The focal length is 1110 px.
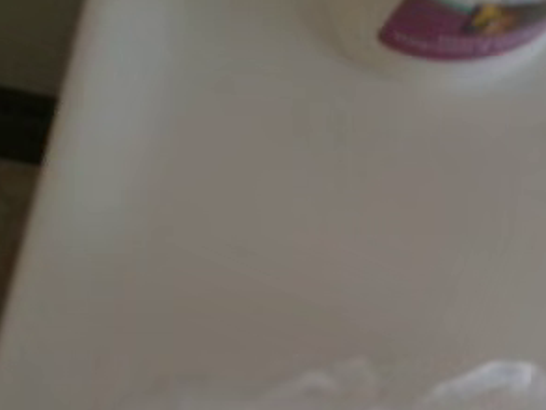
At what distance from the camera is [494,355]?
0.659 feet

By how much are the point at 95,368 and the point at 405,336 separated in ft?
0.180

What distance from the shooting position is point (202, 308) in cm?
19.6

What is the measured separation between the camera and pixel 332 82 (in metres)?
0.207

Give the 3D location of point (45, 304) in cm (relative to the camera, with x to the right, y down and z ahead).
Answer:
(-3.8, 1.7, 19.1)

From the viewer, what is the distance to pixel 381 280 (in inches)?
7.93

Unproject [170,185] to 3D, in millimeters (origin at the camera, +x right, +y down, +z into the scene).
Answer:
(-18, -3, 199)

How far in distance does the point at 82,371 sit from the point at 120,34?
2.38 inches

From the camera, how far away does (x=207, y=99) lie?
20.3 centimetres

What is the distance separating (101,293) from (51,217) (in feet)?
0.052

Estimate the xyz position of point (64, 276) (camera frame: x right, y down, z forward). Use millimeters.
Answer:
(-36, 12, 192)

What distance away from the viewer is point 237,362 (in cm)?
19.5

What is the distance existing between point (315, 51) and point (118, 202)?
0.046 m

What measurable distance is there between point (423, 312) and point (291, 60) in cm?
5.2

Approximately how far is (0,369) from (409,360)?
0.231 ft

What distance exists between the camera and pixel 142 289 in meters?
0.195

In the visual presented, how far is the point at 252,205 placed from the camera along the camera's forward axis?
20.1cm

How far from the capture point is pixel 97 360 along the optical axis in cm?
19.1
